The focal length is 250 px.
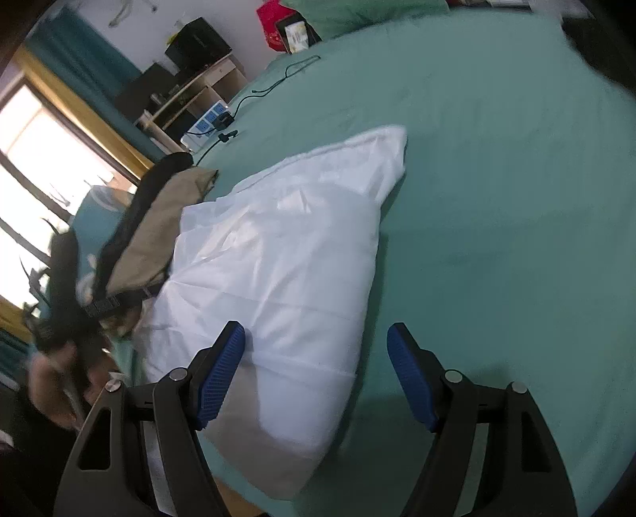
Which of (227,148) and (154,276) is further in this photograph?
(227,148)

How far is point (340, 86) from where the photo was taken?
0.342 m

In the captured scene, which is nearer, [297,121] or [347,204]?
[347,204]

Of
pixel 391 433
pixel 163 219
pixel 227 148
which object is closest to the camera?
pixel 391 433

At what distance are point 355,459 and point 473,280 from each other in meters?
0.119

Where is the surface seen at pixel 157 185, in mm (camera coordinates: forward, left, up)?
(343, 281, 137)

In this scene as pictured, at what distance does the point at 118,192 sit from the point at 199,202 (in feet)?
2.494

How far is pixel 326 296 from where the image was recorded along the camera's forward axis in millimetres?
123

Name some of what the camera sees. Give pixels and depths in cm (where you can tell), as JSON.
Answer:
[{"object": "desk", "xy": [186, 99], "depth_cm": 121.8}, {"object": "white garment", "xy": [286, 254], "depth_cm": 13.8}, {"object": "cable", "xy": [274, 85]}]

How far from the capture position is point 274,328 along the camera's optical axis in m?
0.121

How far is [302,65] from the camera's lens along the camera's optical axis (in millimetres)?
610

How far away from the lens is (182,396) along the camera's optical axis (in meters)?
0.065

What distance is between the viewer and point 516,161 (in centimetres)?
12.8

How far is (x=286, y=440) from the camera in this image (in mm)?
94

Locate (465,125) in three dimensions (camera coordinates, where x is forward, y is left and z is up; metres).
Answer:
(0.169, -0.136, 0.128)

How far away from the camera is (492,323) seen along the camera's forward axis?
0.101 metres

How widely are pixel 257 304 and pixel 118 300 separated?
15.8 centimetres

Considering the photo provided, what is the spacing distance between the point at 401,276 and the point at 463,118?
0.579 feet
